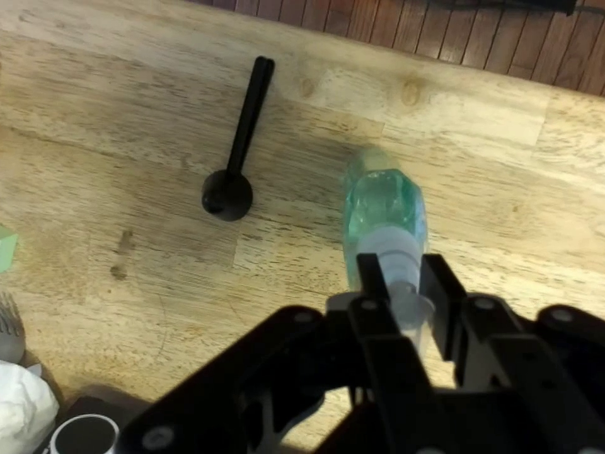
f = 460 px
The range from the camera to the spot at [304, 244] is 32.9 cm.
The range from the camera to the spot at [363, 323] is 11.8 cm.
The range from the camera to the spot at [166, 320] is 36.4 cm.
